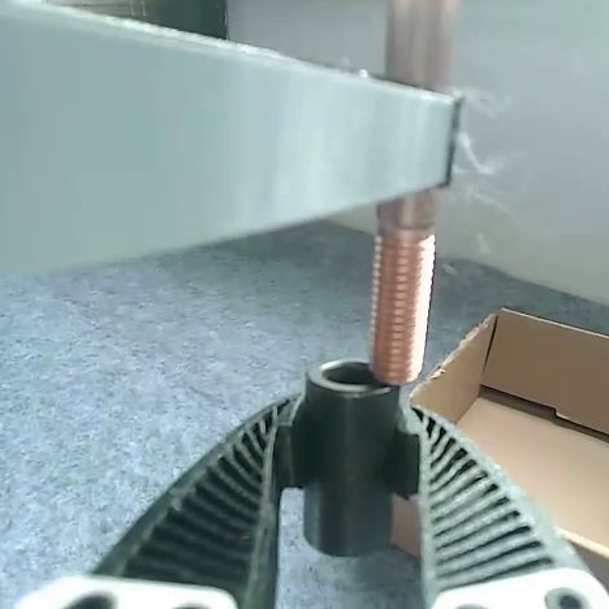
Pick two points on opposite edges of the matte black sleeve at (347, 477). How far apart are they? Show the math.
Physical span ≈ 3.8 cm
Opposite edges: (347, 361), (347, 556)
Span in pixels = 556 - 361 = 195 px
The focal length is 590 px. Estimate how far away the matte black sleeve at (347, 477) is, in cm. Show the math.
Distance = focal length × physical span / span in pixels = 590 × 3.8 / 195 = 11.5 cm
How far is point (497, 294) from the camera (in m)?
0.51
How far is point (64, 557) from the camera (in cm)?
26.5
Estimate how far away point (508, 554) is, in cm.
8.0
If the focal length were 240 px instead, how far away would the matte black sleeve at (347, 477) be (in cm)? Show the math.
Distance = focal length × physical span / span in pixels = 240 × 3.8 / 195 = 4.7 cm
